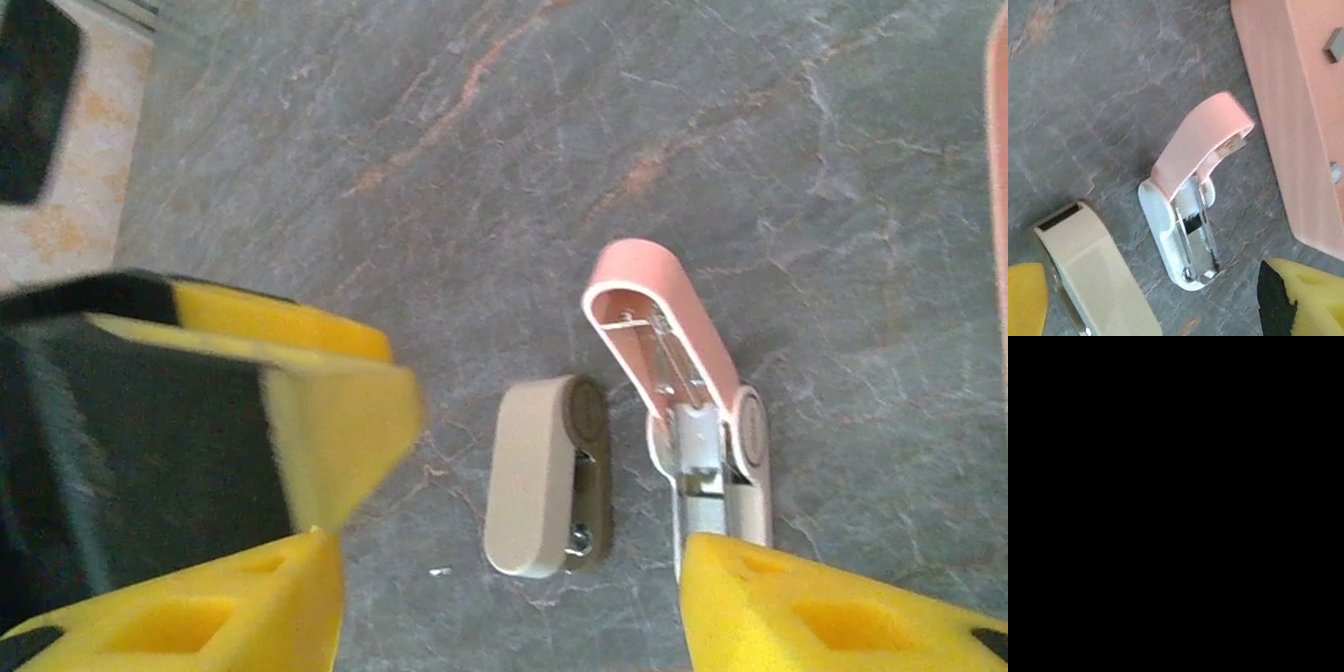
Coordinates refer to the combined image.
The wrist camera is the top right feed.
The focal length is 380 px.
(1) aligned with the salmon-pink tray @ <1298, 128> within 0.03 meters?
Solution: No
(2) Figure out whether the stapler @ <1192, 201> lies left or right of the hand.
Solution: Right!
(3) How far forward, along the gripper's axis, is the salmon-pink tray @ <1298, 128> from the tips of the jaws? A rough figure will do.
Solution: Approximately 0.11 meters.
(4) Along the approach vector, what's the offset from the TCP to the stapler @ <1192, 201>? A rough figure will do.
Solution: Estimated 0.08 meters.
